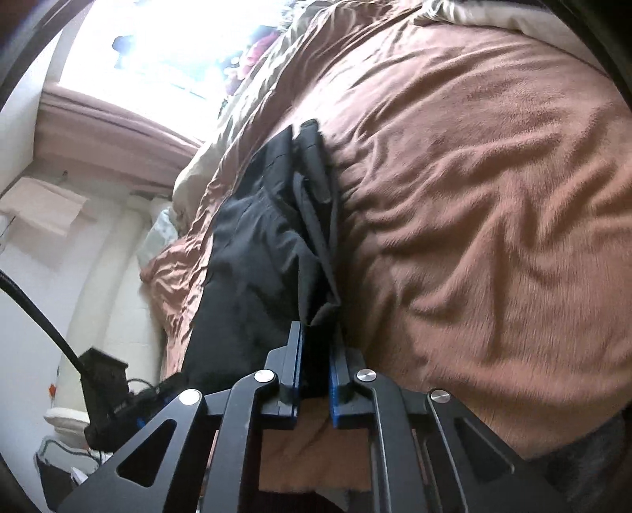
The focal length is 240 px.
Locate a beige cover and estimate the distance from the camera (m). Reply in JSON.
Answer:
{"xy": [256, 117], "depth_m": 0.747}

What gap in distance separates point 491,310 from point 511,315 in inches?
0.46

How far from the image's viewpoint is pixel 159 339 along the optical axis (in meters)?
1.27

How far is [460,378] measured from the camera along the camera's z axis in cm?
9.8

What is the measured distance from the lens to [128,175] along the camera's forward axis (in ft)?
5.01

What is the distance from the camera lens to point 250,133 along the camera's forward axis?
793 mm

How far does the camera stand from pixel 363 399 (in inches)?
2.88

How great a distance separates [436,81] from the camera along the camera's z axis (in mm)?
147

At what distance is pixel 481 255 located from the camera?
0.360 ft

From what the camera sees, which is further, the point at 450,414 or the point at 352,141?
the point at 352,141

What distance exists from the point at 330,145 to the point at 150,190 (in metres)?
2.00

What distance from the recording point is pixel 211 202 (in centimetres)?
99.0

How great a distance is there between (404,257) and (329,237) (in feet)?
0.17

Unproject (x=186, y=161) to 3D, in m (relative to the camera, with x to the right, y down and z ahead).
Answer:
(-0.914, -0.786, 1.573)

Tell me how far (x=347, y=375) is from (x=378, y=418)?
2.4 cm

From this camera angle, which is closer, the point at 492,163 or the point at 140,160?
the point at 492,163

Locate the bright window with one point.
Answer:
(158,59)

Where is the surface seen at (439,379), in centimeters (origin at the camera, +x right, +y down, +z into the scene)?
(6.6, 5.8, 10.7)

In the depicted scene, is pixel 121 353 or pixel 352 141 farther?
pixel 121 353
